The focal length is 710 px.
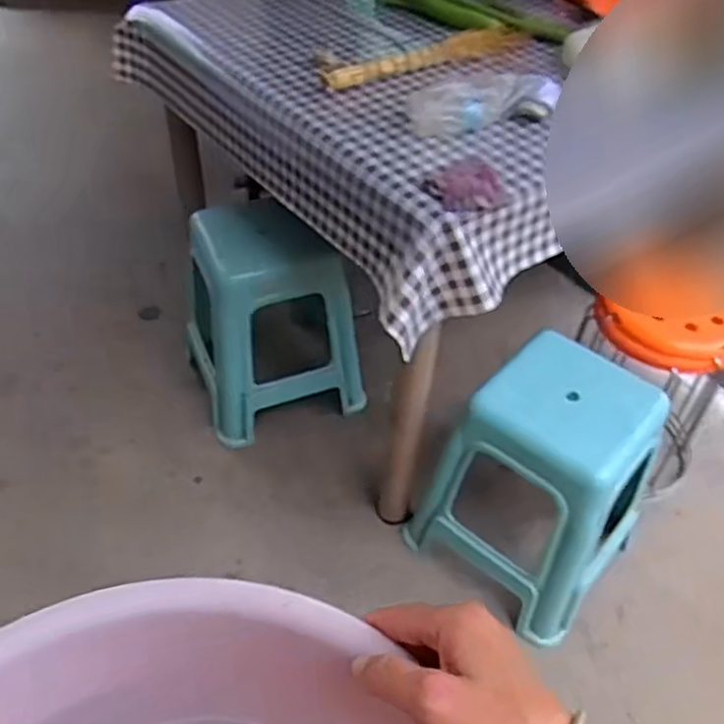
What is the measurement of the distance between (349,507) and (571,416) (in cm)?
55.3

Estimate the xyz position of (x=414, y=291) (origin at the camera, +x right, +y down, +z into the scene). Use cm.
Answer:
(7.6, -10.2, 102.6)

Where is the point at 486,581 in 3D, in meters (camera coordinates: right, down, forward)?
(0.255, 0.451, 1.448)

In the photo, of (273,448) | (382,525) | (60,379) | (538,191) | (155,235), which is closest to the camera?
(538,191)

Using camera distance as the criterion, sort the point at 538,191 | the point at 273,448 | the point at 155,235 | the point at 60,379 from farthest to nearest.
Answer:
1. the point at 155,235
2. the point at 60,379
3. the point at 273,448
4. the point at 538,191

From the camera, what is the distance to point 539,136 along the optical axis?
1.207 meters

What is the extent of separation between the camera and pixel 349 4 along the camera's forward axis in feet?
5.434

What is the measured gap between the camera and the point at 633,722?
1.279 meters

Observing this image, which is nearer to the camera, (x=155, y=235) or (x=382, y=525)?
(x=382, y=525)

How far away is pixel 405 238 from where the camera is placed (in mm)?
1054

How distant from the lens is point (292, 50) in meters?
1.400

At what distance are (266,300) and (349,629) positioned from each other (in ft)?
3.889

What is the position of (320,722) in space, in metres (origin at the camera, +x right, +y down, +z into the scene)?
(-0.027, 0.232, 0.455)

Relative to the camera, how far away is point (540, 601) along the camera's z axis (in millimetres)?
1331

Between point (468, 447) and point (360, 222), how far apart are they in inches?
17.63

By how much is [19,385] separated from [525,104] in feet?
4.740

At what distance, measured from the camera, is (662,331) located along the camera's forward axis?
138.4cm

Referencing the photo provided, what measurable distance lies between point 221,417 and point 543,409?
0.771 m

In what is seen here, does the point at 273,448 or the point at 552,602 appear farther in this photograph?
the point at 273,448

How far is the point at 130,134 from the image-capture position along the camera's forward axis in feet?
6.672

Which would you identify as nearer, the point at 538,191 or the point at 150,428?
the point at 538,191

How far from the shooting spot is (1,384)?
185.2cm

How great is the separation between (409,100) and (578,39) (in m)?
0.392
